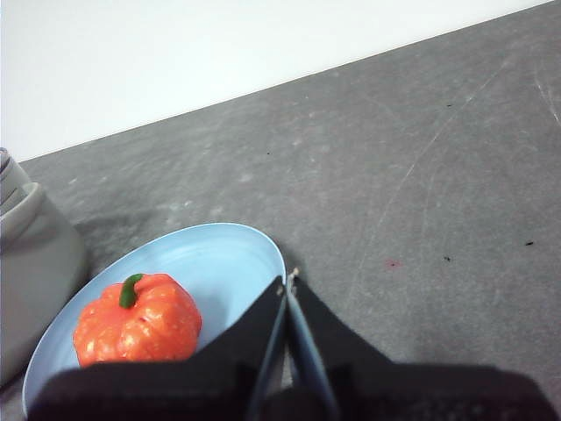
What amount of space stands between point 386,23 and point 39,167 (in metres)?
0.741

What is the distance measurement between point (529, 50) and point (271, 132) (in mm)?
354

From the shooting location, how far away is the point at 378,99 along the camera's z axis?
544 mm

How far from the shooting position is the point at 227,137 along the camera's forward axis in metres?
0.616

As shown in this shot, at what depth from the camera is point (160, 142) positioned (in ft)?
2.306

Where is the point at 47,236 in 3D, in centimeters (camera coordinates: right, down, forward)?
(-20.1, 2.3, 33.3)

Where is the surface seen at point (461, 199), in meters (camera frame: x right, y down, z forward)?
(0.142, -0.008, 0.323)

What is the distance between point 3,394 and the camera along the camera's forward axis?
12.15 inches

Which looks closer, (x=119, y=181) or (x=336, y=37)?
(x=119, y=181)

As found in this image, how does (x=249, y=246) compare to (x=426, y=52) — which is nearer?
(x=249, y=246)

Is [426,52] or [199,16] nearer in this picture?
[426,52]

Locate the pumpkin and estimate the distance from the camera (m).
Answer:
[137, 319], 0.245 m

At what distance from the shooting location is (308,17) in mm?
688

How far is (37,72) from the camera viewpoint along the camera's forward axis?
2.599ft

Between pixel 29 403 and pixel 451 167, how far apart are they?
376mm

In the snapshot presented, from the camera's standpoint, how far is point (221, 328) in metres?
0.291

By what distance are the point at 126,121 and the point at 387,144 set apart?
616 mm

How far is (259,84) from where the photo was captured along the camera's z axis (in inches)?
30.15
